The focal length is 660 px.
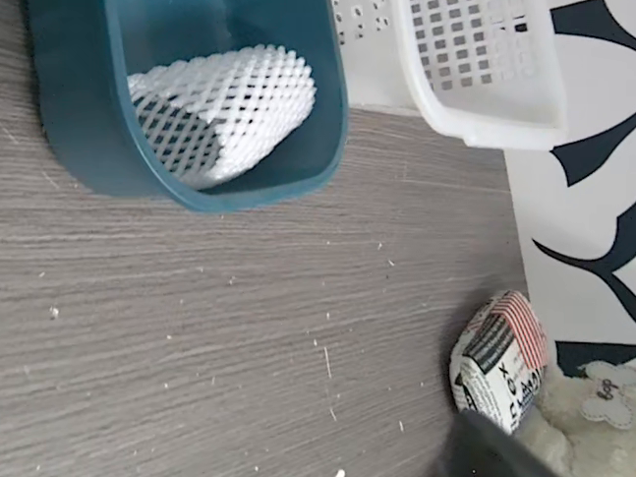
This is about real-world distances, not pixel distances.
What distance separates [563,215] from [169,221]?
58.8cm

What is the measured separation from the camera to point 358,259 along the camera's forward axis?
485 millimetres

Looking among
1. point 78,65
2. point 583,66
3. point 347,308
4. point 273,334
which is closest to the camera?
point 78,65

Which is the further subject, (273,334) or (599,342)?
(599,342)

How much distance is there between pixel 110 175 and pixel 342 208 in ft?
0.808

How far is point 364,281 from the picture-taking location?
48.9 cm

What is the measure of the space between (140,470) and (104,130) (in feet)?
0.479

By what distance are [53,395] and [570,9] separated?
0.723 m

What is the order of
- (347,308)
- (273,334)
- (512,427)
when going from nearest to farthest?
(273,334) < (347,308) < (512,427)

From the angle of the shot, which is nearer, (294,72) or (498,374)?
(294,72)

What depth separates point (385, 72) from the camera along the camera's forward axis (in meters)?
0.352

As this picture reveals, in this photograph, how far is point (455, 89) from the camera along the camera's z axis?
0.562 m

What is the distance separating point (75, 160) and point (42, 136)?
2.3 cm

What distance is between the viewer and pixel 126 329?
0.972ft

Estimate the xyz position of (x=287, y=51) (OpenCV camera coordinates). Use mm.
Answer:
(-15, -93, 354)

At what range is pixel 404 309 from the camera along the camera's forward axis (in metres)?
0.533

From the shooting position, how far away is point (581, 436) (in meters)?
0.632

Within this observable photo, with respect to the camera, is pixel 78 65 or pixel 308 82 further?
pixel 308 82

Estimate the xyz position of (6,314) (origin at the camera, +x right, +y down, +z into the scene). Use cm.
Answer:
(-11.7, 3.0, 24.1)

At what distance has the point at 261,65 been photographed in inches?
12.24

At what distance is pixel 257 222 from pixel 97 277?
0.124m

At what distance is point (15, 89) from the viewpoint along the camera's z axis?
24.8 cm

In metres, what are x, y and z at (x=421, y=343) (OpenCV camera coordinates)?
(0.065, 0.065, 0.550)
